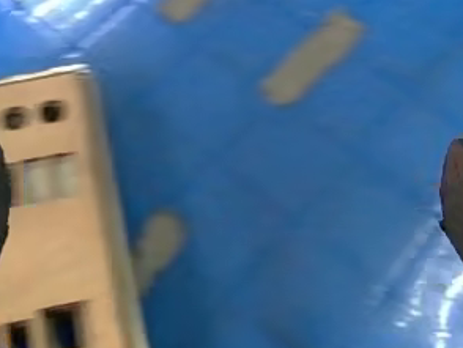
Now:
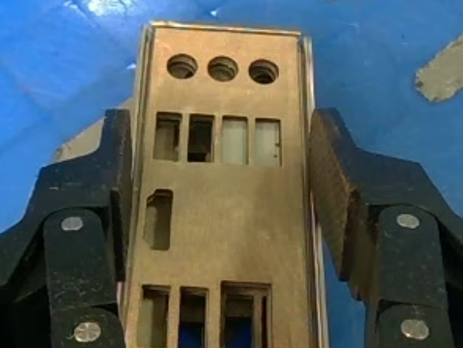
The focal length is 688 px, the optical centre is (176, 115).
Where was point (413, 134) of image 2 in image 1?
[263, 138]
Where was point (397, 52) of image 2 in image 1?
[246, 65]
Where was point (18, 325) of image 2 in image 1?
on the gripper
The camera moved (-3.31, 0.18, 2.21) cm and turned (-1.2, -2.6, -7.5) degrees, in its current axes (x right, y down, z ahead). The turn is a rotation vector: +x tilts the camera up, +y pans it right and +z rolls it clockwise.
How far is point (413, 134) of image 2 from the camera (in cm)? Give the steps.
In image 1: (263, 138)
Lens distortion: small
Without the rotation = (263, 138) rotated by (1.2, 2.6, 7.5) degrees = (292, 137)
Shift in x = 292 - 413 = -121 px
Pixels from centre = 292 - 176 = 116 px
Depth = (focal length * move right - pixels from centre * move ahead) / shift = (688 * (-3.31) - 116 * 2.21) / (-121) = (-2277.28 - 256.36) / (-121) = -2533.64 / (-121) = 20.9 cm
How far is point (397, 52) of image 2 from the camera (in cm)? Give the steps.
In image 1: (246, 65)
Lens distortion: small
Without the rotation = (246, 65) rotated by (1.2, 2.6, 7.5) degrees = (285, 62)
Shift in x = 285 - 397 = -112 px
Pixels from centre = 285 - 176 = 109 px
Depth = (focal length * move right - pixels from centre * move ahead) / shift = (688 * (-3.31) - 109 * 2.21) / (-112) = (-2277.28 - 240.89) / (-112) = -2518.17 / (-112) = 22.5 cm
